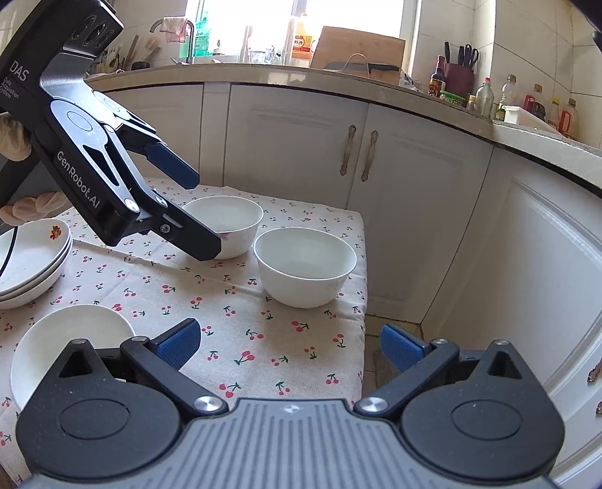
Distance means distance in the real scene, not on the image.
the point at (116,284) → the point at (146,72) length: 0.714 meters
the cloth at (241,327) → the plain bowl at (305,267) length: 0.119 meters
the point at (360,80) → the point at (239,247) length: 0.515 meters
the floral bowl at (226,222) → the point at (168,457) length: 0.375 meters
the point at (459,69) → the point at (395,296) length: 0.945 meters
